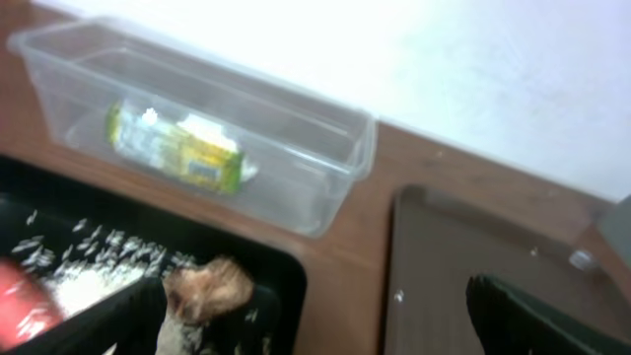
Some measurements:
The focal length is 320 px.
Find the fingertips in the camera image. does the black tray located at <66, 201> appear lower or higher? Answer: Higher.
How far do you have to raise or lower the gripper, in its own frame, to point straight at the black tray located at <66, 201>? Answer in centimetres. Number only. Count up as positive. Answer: -6
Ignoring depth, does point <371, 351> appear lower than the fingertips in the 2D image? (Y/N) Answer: Y.
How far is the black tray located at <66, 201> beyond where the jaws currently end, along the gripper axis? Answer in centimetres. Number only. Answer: 15
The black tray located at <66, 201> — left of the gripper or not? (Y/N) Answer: Y.
